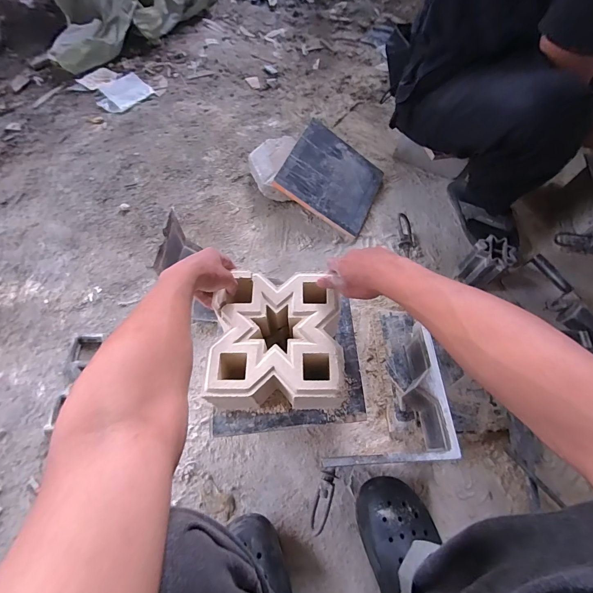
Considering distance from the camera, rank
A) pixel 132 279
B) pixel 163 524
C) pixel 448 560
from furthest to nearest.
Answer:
pixel 132 279 → pixel 448 560 → pixel 163 524

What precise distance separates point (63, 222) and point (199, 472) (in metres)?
0.698

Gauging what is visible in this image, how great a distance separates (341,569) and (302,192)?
757 millimetres

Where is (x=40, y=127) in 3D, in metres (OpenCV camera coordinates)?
(-0.790, -0.523, 1.015)

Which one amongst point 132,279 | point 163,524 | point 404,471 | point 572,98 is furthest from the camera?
point 132,279

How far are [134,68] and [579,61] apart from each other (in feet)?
4.184

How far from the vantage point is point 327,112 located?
1.081 m

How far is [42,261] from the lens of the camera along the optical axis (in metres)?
0.783

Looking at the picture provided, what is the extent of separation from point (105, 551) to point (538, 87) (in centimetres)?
66.4

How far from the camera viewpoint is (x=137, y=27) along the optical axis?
115.2cm

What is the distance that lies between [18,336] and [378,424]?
2.547ft

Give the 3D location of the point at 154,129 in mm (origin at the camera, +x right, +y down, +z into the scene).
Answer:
(-427, -505, 991)

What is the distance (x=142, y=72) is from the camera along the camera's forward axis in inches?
45.23

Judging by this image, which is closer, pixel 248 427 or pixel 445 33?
pixel 248 427

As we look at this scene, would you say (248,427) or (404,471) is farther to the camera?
(404,471)

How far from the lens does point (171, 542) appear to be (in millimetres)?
196

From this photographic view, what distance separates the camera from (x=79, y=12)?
1.153 metres

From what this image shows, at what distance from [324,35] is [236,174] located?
836 mm

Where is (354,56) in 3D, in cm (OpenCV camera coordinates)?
(22.3, -92.2, 125.1)

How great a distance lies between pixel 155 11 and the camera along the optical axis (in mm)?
1155

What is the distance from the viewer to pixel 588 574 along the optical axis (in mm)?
182

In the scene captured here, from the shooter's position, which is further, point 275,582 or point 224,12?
point 224,12

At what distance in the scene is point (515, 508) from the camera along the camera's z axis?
1.917 feet
